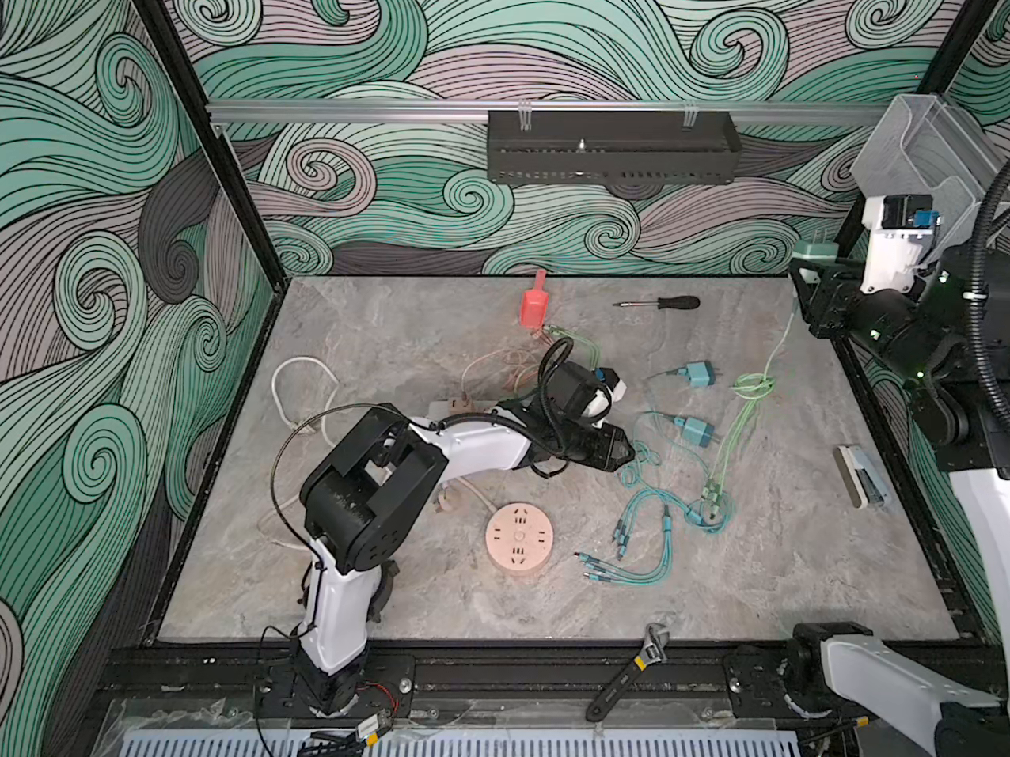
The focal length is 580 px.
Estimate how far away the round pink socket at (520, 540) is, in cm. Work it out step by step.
Physical size ≈ 10.4 cm
Opposite edges: (494, 565), (545, 514)
Size in pixels = √((545 - 494)² + (565 - 514)²) = 72 px
Distance = focal length · physical size / size in pixels = 580 · 10.4 / 72 = 83.8 cm
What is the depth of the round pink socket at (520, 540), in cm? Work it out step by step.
Physical size ≈ 10.5 cm
Opposite edges: (494, 514), (545, 565)
Size in pixels = √((545 - 494)² + (565 - 514)²) = 72 px
Distance = focal length · physical size / size in pixels = 580 · 10.5 / 72 = 84.6 cm
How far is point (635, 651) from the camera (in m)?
0.78
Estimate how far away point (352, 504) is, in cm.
51.1
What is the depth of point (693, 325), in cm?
115.8
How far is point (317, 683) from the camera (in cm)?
63.1
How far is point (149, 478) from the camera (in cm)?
86.2
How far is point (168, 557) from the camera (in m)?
0.91
